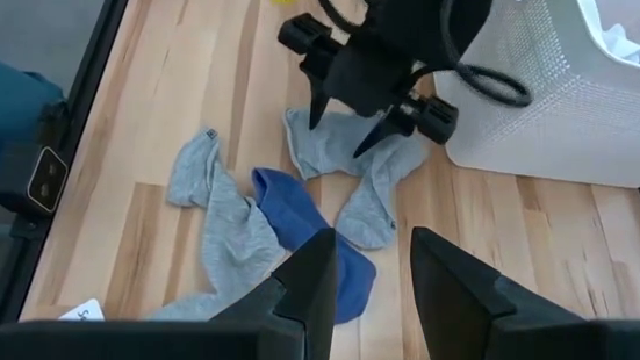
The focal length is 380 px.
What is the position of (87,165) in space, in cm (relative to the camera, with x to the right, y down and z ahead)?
(-21.0, -1.3, 34.8)

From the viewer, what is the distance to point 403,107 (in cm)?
34.1

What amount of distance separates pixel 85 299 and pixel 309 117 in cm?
25.4

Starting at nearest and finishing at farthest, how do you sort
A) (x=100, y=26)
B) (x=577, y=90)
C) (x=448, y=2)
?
(x=448, y=2) → (x=577, y=90) → (x=100, y=26)

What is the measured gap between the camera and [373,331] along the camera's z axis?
35.5 centimetres

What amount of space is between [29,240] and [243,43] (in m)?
0.292

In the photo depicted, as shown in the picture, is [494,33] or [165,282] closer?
[165,282]

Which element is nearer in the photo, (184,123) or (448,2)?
(448,2)

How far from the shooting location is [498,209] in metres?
0.454

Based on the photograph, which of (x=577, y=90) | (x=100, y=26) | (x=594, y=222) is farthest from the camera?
(x=594, y=222)

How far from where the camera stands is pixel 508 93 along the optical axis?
1.144ft

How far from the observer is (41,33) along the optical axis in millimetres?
1279

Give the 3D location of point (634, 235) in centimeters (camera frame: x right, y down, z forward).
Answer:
(43.6, 7.7, 49.7)

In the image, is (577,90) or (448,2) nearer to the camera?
(448,2)

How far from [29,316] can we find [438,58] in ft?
1.154

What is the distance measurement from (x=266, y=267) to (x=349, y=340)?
0.103 metres

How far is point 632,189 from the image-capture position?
1.747 feet

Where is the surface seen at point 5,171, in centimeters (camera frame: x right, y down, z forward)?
(-22.6, -0.6, 27.8)

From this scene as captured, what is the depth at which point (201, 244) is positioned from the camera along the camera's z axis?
0.327 meters

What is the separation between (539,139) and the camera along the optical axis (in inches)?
14.97

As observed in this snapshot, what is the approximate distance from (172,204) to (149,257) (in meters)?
0.051

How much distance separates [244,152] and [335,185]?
10.1 centimetres

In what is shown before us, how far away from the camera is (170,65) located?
412 millimetres
